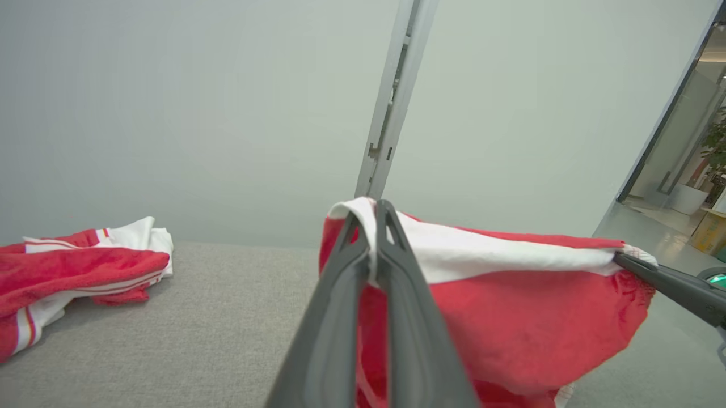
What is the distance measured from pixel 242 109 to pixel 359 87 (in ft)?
0.847

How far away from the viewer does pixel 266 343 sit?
27.8 cm

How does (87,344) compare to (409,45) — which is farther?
(409,45)

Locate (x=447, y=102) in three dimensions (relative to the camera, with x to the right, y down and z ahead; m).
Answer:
(0.217, -0.236, 0.696)

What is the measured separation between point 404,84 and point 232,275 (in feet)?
1.770

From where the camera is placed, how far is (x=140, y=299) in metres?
0.281

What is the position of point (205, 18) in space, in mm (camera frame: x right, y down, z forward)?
(-288, -328, 495)

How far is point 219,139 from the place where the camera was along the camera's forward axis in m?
0.593

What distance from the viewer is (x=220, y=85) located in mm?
552

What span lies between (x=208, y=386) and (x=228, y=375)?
0.056 ft

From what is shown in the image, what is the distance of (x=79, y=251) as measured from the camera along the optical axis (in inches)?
10.12

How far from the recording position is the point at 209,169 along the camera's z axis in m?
0.612

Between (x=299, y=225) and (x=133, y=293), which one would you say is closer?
(x=133, y=293)

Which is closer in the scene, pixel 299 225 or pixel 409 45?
pixel 409 45

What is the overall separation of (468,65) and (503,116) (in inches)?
7.22

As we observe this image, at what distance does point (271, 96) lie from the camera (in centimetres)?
58.5

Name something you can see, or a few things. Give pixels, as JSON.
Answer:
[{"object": "garment", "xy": [510, 317]}]

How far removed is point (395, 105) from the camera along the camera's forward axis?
666 mm
